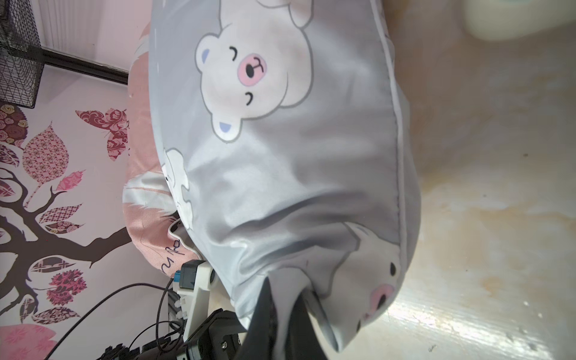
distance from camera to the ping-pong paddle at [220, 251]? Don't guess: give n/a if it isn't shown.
n/a

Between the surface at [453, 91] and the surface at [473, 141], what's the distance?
4.3 cm

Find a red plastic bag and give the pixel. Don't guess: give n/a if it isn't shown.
n/a

